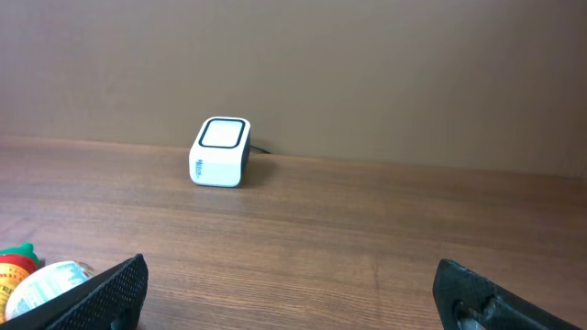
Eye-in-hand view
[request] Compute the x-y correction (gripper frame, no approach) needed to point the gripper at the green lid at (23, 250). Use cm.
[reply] 28 centimeters left; 14 centimeters down
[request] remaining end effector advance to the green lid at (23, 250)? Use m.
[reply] 0.17 meters
